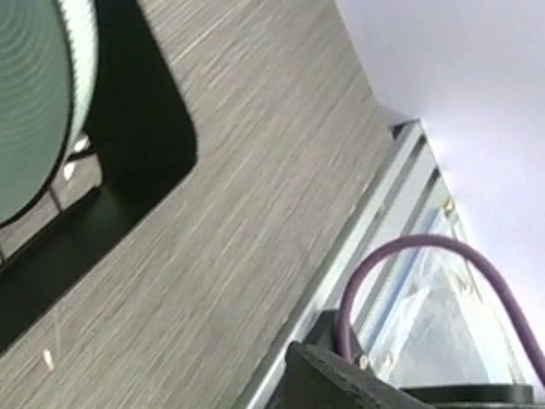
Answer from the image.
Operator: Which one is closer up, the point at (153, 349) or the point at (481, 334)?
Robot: Of the point at (153, 349) and the point at (481, 334), the one in front from the camera's view is the point at (153, 349).
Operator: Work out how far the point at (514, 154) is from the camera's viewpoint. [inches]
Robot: The depth of the point at (514, 154) is 25 inches.
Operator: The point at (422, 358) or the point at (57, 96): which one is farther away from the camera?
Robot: Looking at the point at (422, 358) and the point at (57, 96), the one further back is the point at (422, 358).
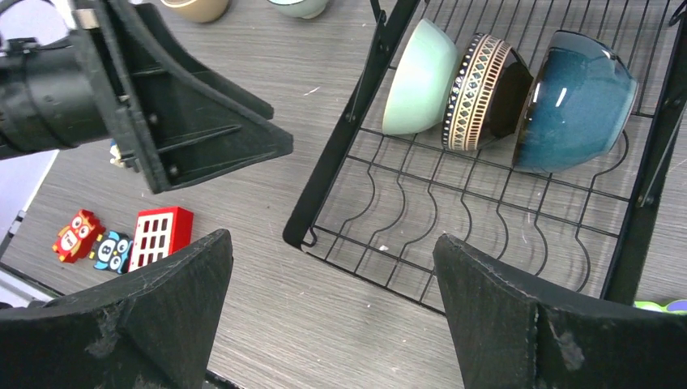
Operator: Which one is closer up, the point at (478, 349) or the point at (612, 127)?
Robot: Of the point at (478, 349) and the point at (612, 127), the one in front from the camera's view is the point at (478, 349).
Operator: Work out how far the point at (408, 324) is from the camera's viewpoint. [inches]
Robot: The depth of the point at (408, 324) is 14 inches.
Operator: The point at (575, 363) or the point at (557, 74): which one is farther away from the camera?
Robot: Looking at the point at (575, 363) and the point at (557, 74), the one further back is the point at (557, 74).
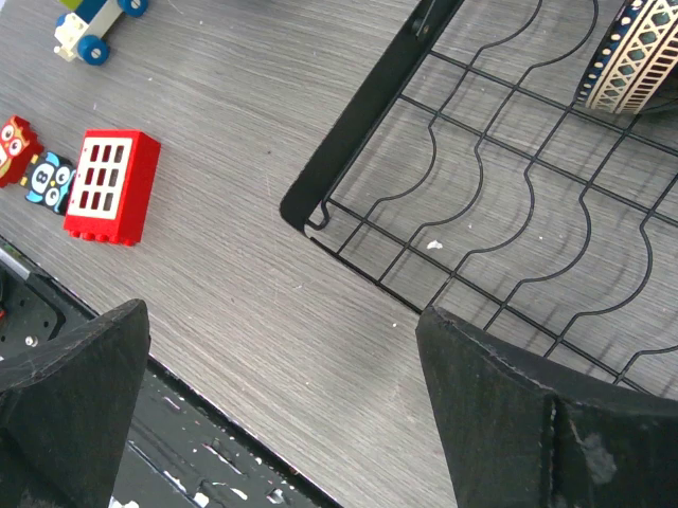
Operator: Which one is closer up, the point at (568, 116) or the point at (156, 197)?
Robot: Of the point at (568, 116) and the point at (156, 197), the one in front from the camera's view is the point at (568, 116).
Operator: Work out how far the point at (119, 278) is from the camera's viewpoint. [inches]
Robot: The depth of the point at (119, 278) is 16 inches.
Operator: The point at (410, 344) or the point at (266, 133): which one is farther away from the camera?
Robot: Looking at the point at (410, 344) and the point at (266, 133), the one further back is the point at (266, 133).
